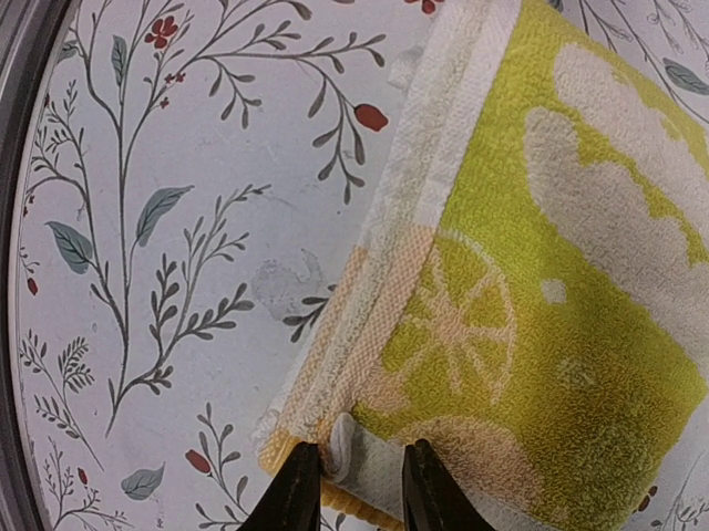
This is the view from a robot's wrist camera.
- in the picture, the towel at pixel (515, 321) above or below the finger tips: above
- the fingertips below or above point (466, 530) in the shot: above
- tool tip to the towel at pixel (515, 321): 6 centimeters
